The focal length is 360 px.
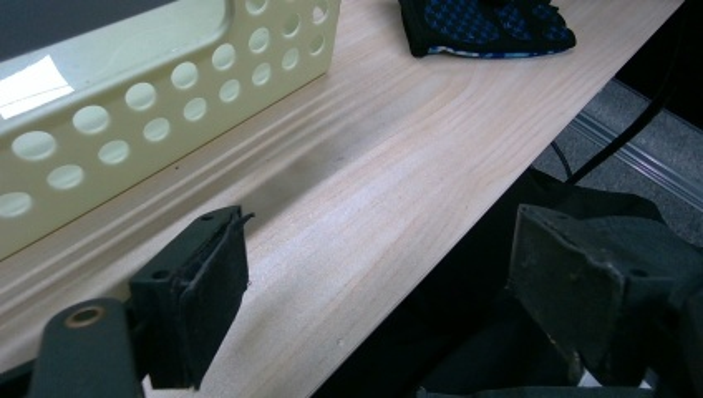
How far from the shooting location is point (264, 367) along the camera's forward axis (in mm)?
111

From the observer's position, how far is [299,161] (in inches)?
5.93

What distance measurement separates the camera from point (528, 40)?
0.204 m

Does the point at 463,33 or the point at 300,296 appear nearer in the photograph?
the point at 300,296

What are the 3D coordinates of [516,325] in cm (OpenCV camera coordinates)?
(10.5, 8.0, 22.8)

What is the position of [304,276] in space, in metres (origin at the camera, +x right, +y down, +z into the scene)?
(-0.017, 0.027, 0.127)

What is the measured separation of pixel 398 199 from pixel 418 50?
0.093 metres

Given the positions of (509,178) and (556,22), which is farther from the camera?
(556,22)

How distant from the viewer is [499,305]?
244 mm

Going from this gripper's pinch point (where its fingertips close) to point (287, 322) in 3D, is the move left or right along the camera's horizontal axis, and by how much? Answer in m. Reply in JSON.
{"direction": "left", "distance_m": 0.031}

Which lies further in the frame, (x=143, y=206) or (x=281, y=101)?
(x=281, y=101)

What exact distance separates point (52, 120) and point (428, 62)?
16.7cm

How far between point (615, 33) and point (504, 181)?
0.542 feet

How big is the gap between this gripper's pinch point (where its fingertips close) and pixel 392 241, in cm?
2.7

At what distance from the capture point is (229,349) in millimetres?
112

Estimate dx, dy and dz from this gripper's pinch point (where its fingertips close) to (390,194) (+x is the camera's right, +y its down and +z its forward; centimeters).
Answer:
(0.6, -0.9, 3.5)

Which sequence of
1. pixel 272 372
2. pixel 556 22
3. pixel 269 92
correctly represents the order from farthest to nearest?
pixel 556 22, pixel 269 92, pixel 272 372

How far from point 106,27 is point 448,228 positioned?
0.189 meters

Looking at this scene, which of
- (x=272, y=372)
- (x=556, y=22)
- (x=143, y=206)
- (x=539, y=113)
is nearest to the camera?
(x=272, y=372)

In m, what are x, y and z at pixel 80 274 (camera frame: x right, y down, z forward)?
(-0.088, 0.024, 0.116)

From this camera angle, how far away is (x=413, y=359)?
0.215 metres

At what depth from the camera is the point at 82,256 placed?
0.391 ft

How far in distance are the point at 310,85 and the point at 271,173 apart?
0.179ft

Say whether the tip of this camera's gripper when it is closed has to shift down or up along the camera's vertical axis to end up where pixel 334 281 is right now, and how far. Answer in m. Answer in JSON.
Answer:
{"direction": "down", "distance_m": 0.021}

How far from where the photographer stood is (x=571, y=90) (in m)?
0.200

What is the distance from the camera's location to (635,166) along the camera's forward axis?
119.7cm

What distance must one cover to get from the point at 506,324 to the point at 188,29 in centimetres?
25.2
